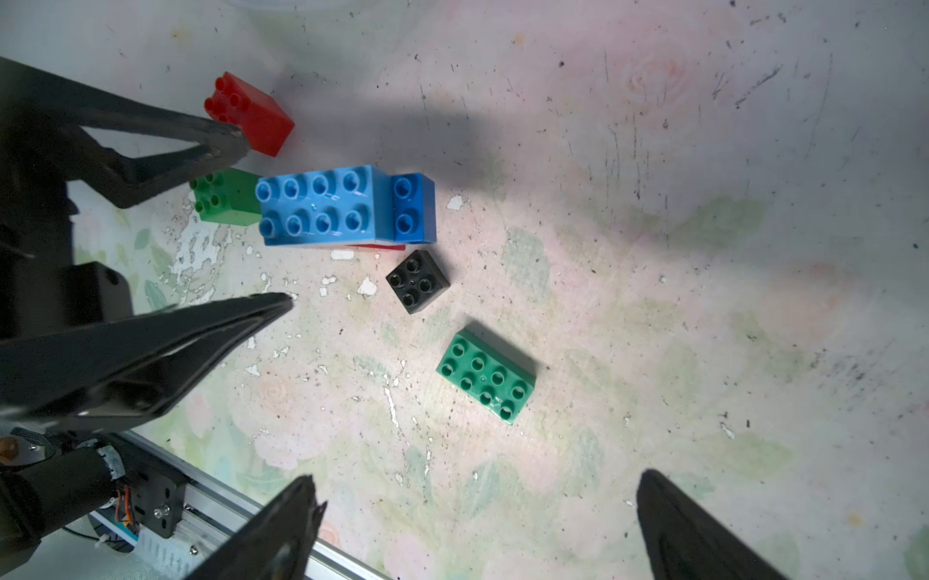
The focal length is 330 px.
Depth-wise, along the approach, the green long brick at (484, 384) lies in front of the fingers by 5 in.
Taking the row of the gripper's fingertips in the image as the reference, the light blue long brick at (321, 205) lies above it.
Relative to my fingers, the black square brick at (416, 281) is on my left.
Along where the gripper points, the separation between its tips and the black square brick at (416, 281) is 6 in.
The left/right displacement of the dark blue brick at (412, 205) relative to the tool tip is 1 in left.
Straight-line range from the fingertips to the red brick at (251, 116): 11 in.
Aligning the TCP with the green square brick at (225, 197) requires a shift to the left.
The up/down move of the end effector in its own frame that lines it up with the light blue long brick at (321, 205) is 2 in up.
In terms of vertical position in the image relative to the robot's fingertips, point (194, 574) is further down.
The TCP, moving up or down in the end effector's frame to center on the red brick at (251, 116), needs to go 4 in up.
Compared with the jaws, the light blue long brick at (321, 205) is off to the left.
